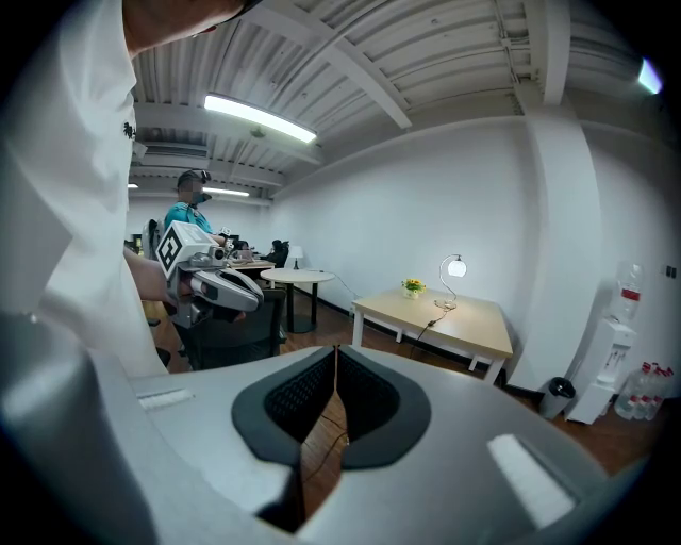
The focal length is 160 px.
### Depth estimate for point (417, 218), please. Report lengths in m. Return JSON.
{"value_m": 1.612}

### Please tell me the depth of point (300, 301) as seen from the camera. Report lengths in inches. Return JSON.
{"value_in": 115.3}

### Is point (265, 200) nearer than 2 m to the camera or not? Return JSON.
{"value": false}

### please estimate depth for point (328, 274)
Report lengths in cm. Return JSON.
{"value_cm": 206.9}

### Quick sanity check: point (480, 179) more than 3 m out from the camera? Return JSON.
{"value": false}

